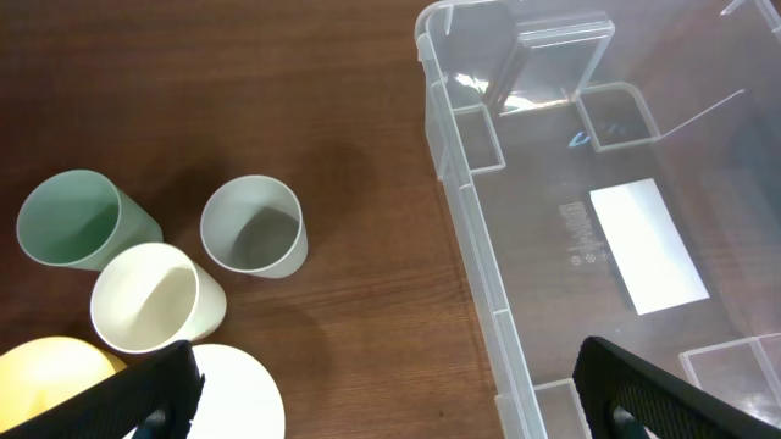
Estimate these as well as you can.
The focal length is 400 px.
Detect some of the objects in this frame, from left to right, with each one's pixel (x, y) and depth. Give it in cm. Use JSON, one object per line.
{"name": "yellow bowl", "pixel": [37, 376], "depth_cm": 32.7}
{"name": "green cup", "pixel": [79, 218], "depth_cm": 34.5}
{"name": "white plate", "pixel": [239, 398], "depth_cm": 33.1}
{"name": "gray cup", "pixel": [251, 224], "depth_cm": 36.8}
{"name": "clear plastic bin", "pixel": [563, 415], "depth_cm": 33.4}
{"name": "clear plastic bin", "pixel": [610, 170], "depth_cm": 40.6}
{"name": "clear plastic bin", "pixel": [743, 373], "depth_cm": 34.5}

